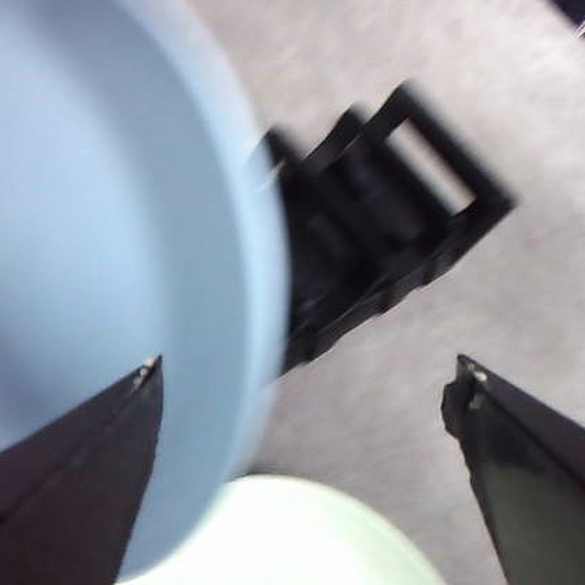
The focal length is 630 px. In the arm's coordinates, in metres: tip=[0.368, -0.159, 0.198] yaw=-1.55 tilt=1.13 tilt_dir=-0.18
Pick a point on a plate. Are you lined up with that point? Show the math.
Plate: pixel (70, 215)
Where the gripper would land if it went straight down: (206, 525)
Gap right in the picture ~ -0.060 m
Gap up in the picture ~ 0.100 m
Picture right, in the arm's axes = (cos(yaw), sin(yaw)) = (cos(-1.55), sin(-1.55)) = (0.021, -1.000)
Picture up, in the arm's axes = (-sin(yaw), cos(yaw)) = (1.000, 0.021)
Move = gap right * picture right + gap up * picture up = -0.060 * (0.021, -1.000) + 0.100 * (1.000, 0.021) = (0.099, 0.062) m
New position = tip + move = (0.368, -0.159) + (0.099, 0.062) = (0.467, -0.097) m
Distance to move = sqrt(0.099**2 + 0.062**2) = 0.117 m
Lined up (within 0.02 m)? 0.117 >= 0.02, so no
